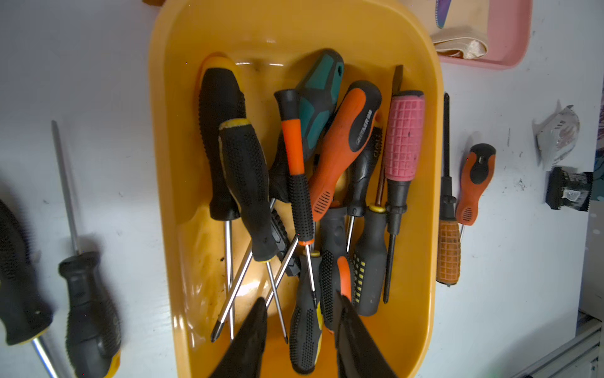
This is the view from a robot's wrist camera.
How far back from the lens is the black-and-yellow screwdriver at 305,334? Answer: approximately 15.4 centimetres
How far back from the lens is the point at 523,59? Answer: approximately 25.5 centimetres
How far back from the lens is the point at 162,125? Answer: approximately 8.9 centimetres
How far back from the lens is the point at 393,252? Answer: approximately 16.9 centimetres
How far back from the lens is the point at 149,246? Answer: approximately 14.8 centimetres
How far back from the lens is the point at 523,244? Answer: approximately 29.5 centimetres
